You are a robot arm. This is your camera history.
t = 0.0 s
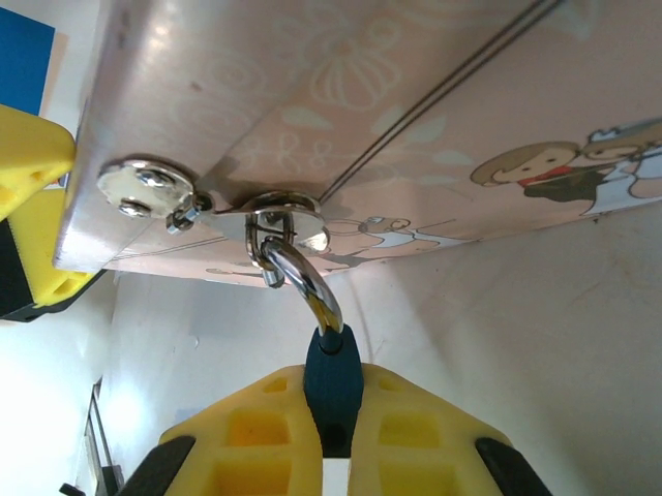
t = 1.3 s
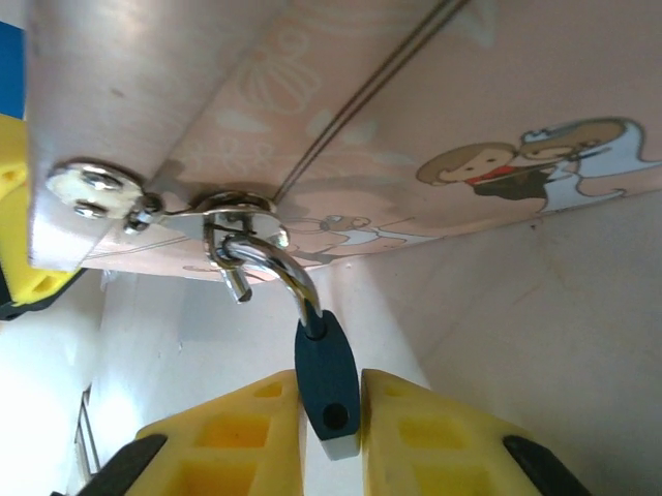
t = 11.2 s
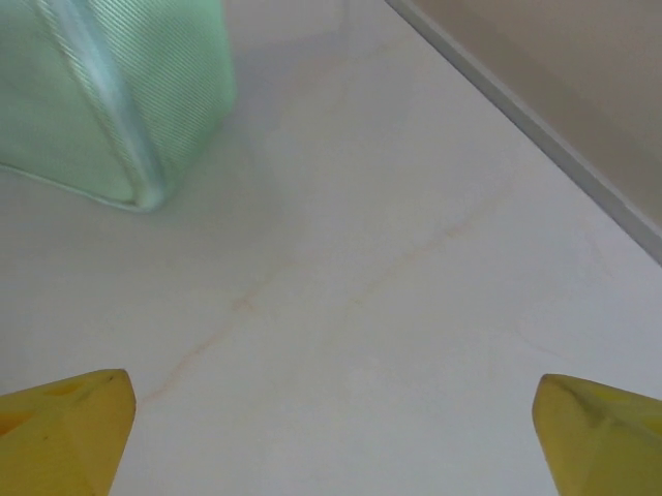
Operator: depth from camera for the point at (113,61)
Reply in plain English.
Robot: The z-distance from the camera to the point at (113,61) is 14.9 cm.
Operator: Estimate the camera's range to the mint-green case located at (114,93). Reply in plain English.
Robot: Relative to the camera, the mint-green case located at (114,93) sits at a depth of 15.5 cm.
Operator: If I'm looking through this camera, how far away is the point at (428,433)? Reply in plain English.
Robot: From where the picture was taken, the point at (428,433) is about 16.2 cm away.
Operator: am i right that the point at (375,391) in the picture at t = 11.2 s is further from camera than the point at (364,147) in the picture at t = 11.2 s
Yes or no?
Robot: No
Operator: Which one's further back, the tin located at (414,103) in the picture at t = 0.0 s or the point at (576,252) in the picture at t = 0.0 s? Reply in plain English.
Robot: Ranking the tin located at (414,103) in the picture at t = 0.0 s and the point at (576,252) in the picture at t = 0.0 s by depth, the farther comes out as the point at (576,252) in the picture at t = 0.0 s.
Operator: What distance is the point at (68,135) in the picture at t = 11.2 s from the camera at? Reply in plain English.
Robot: The point at (68,135) in the picture at t = 11.2 s is at a depth of 18.3 cm.
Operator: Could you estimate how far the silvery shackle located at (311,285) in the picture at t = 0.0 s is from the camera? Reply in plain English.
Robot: The silvery shackle located at (311,285) in the picture at t = 0.0 s has a depth from the camera of 7.6 cm.
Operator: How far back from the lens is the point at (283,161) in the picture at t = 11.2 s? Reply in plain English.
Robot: The point at (283,161) in the picture at t = 11.2 s lies at roughly 24.6 cm from the camera.
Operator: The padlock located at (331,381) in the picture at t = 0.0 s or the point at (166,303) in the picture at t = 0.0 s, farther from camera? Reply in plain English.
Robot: In terms of distance to the camera, between the padlock located at (331,381) in the picture at t = 0.0 s and the point at (166,303) in the picture at t = 0.0 s the larger belongs to the point at (166,303) in the picture at t = 0.0 s.
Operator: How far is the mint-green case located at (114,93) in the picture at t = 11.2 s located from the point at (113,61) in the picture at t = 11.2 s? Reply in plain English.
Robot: The 3D distance between the mint-green case located at (114,93) in the picture at t = 11.2 s and the point at (113,61) in the picture at t = 11.2 s comes to 1.2 cm.
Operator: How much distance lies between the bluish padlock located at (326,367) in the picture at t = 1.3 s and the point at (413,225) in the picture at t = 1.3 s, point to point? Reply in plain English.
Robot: The 3D distance between the bluish padlock located at (326,367) in the picture at t = 1.3 s and the point at (413,225) in the picture at t = 1.3 s comes to 3.7 cm.
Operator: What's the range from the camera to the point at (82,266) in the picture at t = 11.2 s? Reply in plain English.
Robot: The point at (82,266) in the picture at t = 11.2 s lies at roughly 20.4 cm from the camera.
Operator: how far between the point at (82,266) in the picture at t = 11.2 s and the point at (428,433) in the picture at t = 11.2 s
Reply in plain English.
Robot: A string stretched from the point at (82,266) in the picture at t = 11.2 s to the point at (428,433) in the picture at t = 11.2 s would measure 18.2 cm.
